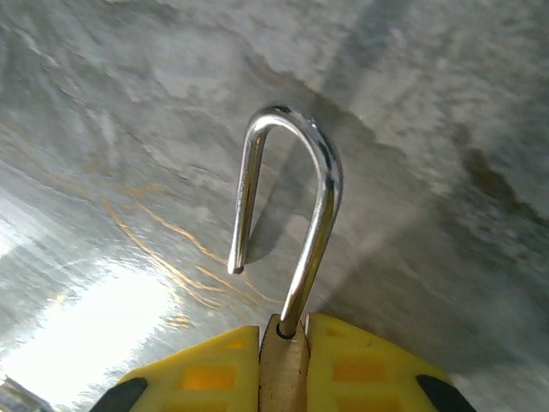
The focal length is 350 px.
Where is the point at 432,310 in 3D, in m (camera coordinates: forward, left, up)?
(0.075, -0.034, -0.023)

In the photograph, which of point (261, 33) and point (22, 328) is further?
point (22, 328)

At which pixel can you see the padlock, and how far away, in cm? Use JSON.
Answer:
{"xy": [282, 377], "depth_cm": 7.1}

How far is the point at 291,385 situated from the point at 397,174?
0.152 feet

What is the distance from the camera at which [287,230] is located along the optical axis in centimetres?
8.4

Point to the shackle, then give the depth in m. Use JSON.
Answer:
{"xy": [326, 203], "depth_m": 0.060}

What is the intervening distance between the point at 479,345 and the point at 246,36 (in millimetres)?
79

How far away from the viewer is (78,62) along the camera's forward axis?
92 millimetres

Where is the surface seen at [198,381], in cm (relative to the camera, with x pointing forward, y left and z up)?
(7.1, 1.6, -3.6)

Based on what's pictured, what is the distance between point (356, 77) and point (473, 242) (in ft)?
0.122

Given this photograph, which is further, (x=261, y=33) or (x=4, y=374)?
(x=4, y=374)

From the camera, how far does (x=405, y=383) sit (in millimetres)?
60

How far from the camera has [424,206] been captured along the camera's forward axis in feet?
0.215

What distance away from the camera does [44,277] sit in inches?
6.59

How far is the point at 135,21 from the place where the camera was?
0.078 meters

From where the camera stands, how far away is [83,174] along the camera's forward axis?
0.113 metres

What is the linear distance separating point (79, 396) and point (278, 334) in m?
0.216

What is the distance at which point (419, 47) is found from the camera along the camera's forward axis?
0.179ft

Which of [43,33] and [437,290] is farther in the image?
[43,33]
